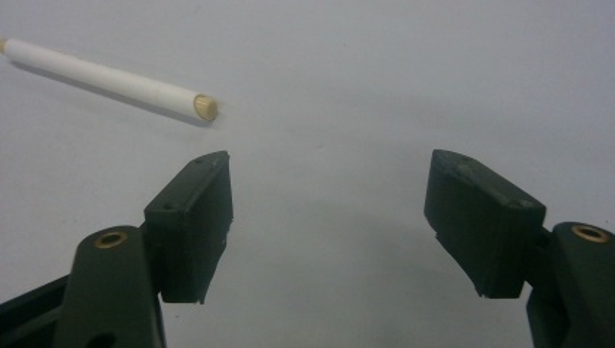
**Quick one: the surface at 16,228 or the stick @ 109,80, which is farther out from the camera?
1: the surface at 16,228
2: the stick @ 109,80**
2

**Which has the larger depth value, the surface at 269,315 or the surface at 396,70?
1: the surface at 269,315
2: the surface at 396,70**
2

**Give me the range from the camera to the surface at 415,280.
1: 0.23 m
2: 0.44 m
3: 0.12 m**
3

**How far back from the lens is the surface at 319,99?
1: 0.16 m
2: 0.46 m
3: 0.32 m
4: 0.23 m**
1

**how far away is the stick @ 109,80 from the surface at 319,99
1: 0.07 m
2: 0.11 m
3: 0.19 m**
2

**Determine whether the surface at 73,125 is positioned at a distance of less than 0.099 m from the camera.
1: Yes
2: No**
2

**Say whether the surface at 343,219 is located less than 0.06 m from the camera that shot this.
1: No
2: Yes**
1

**how far is the surface at 73,125 from the surface at 415,280 in real life
1: 0.18 m
2: 0.28 m
3: 0.43 m**
1

